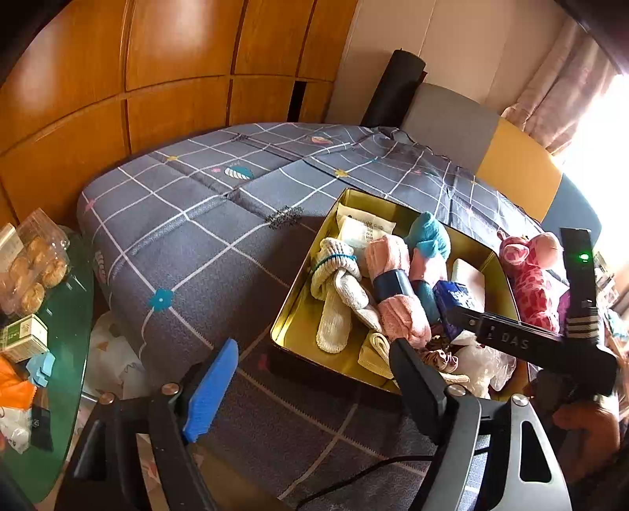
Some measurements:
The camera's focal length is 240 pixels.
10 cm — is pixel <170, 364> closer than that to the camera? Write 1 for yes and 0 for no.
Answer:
0
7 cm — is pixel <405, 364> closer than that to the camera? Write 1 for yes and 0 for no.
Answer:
0
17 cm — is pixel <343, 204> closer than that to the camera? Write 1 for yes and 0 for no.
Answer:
0
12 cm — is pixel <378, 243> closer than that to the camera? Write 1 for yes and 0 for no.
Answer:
0
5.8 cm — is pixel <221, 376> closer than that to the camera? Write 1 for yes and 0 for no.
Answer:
0
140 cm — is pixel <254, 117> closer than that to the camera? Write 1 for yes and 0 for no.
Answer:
1
